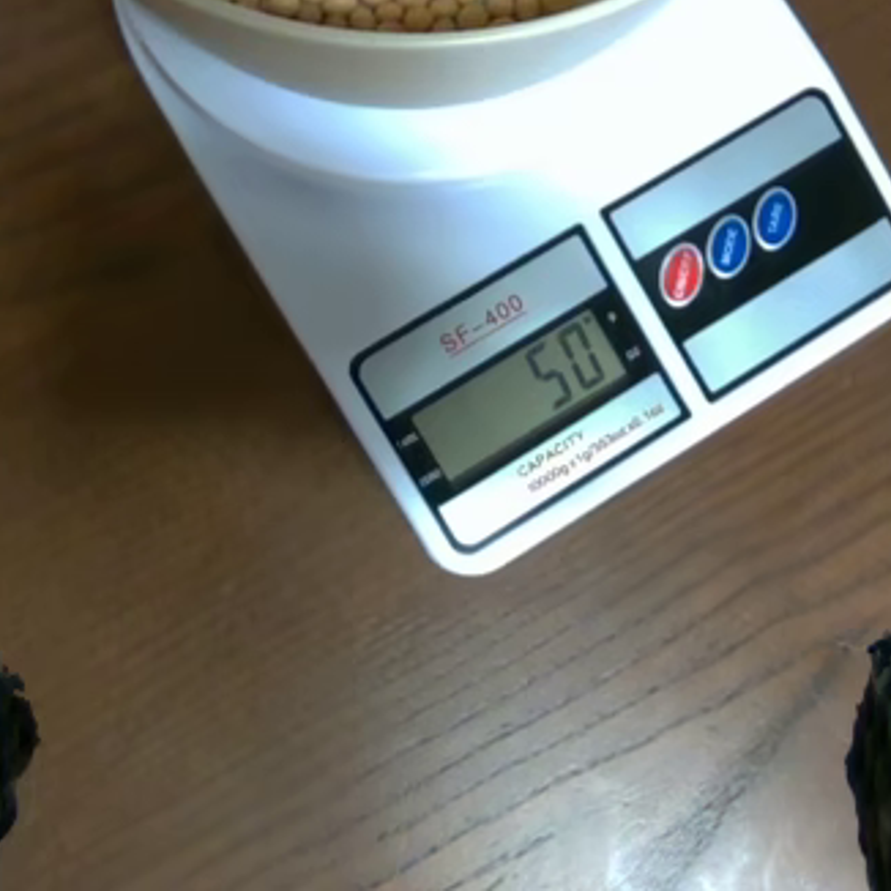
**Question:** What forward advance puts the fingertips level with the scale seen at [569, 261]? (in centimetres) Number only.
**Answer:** 13.9

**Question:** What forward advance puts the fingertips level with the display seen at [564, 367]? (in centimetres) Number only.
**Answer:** 12.7

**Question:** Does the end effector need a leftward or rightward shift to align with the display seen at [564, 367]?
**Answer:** right

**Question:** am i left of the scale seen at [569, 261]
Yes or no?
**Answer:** yes

